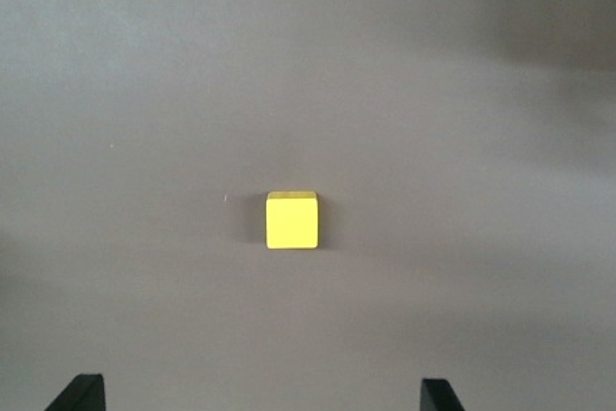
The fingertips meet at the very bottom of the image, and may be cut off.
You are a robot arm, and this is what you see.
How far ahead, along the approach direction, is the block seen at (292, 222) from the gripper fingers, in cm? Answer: It's 36.0 centimetres.
